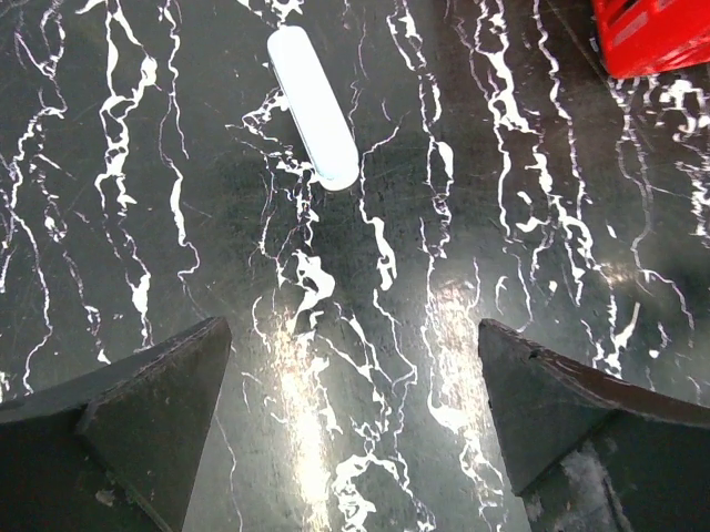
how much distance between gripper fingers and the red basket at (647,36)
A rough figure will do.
0.27 m away.
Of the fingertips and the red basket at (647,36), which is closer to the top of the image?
The red basket at (647,36) is closer to the top edge than the fingertips.
